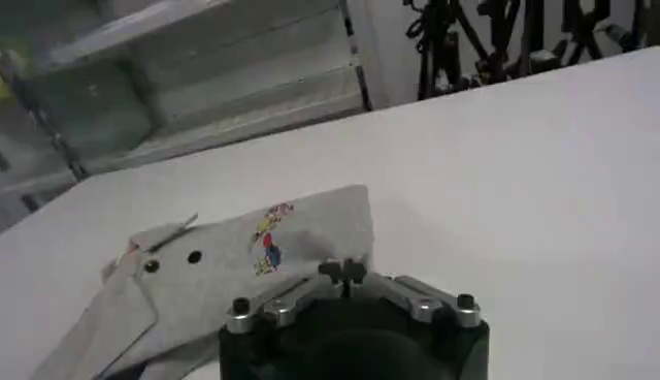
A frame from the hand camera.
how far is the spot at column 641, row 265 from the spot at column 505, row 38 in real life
Around 0.949 metres.
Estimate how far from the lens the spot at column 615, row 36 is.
Its depth is about 1.035 metres.
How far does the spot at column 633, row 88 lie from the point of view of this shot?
That's 0.414 metres.
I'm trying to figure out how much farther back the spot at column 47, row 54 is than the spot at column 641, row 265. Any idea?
Around 0.831 metres deeper.
